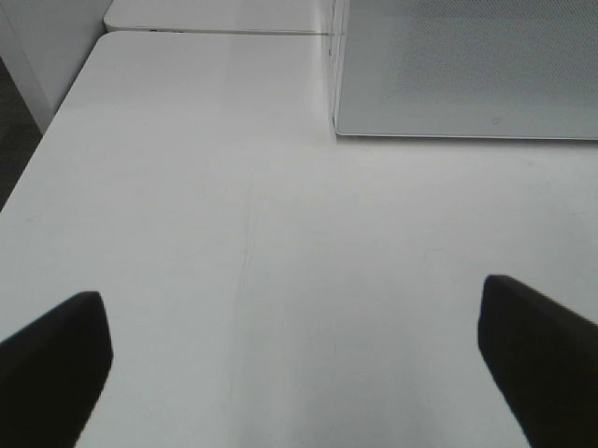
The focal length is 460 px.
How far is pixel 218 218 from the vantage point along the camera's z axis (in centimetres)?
46.8

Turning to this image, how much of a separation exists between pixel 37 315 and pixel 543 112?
21.22 inches

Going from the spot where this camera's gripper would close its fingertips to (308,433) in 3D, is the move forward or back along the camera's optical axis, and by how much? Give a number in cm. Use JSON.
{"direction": "forward", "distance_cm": 21.8}

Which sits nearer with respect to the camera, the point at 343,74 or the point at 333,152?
the point at 343,74

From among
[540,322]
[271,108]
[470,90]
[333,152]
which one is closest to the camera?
[540,322]

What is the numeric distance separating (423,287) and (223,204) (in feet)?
0.70

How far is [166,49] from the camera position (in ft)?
2.19

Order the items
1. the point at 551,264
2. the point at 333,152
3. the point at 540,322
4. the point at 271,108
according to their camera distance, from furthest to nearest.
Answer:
the point at 271,108 > the point at 333,152 > the point at 551,264 > the point at 540,322

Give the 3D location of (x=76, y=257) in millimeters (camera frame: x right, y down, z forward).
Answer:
(-208, 50, 438)

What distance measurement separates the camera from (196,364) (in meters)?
0.37

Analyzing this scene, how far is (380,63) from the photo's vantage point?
45.8 cm

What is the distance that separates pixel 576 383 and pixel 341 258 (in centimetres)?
35.3

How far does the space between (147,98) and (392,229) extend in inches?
14.02

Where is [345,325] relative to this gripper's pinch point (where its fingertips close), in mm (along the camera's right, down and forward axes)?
(41, 72, 273)

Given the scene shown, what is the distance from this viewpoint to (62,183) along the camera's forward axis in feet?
1.64

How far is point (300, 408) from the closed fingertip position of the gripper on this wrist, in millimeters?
261

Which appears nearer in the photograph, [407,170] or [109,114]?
[407,170]

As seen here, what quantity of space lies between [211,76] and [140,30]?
16.9 centimetres

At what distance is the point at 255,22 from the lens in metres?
0.71

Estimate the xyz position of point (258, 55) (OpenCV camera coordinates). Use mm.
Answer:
(-56, -211, 659)

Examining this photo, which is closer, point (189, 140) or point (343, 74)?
point (343, 74)

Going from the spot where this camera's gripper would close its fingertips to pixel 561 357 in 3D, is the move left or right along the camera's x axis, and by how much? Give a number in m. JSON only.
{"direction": "right", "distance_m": 0.051}

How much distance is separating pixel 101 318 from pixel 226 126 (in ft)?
1.51

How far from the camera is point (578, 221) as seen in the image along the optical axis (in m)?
0.47

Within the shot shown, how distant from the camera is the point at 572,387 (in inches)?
3.42

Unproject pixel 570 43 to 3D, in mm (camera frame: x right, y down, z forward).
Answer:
(261, -153, 444)

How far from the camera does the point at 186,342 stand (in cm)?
38.4
